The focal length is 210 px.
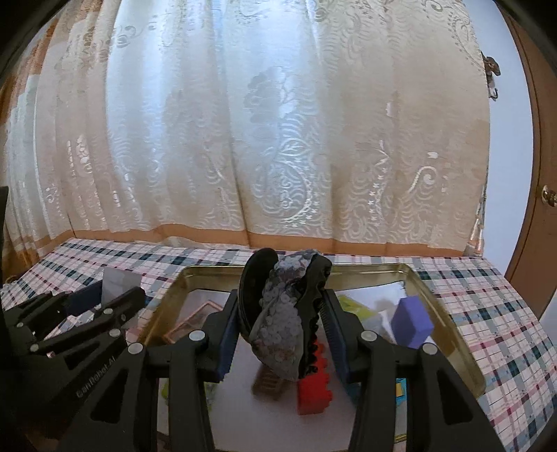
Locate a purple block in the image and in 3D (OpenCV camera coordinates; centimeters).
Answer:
[413, 323], at (10.5, 6.7, 13.8)

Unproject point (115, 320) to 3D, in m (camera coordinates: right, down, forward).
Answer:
(-0.103, 0.050, 0.097)

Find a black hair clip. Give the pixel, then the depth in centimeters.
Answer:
(313,290), 10.2 centimeters

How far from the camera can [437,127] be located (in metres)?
0.23

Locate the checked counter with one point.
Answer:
[494,313]

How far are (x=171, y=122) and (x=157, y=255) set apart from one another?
0.822ft

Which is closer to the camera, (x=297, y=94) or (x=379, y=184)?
(x=297, y=94)

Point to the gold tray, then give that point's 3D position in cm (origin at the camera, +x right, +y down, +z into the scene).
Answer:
(449,334), at (16.4, 9.2, 14.4)

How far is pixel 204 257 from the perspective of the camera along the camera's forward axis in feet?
1.18

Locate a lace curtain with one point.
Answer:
[279,139]

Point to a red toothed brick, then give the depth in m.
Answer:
(313, 393), 0.124 m

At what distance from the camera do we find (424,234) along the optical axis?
0.33 m

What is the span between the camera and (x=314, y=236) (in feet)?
1.18

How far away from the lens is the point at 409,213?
31.1cm

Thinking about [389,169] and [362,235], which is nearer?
[389,169]

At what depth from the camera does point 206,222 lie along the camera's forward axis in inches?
14.95

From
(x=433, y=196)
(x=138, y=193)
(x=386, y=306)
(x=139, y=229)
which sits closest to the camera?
(x=386, y=306)

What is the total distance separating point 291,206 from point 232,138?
14.5 cm

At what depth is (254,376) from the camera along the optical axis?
0.541 ft

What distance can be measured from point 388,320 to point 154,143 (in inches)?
18.83

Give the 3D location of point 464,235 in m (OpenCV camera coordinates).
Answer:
(0.372, -0.008, 0.315)

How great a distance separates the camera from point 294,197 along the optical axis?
0.33 m

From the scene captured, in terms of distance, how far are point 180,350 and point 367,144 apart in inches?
12.80
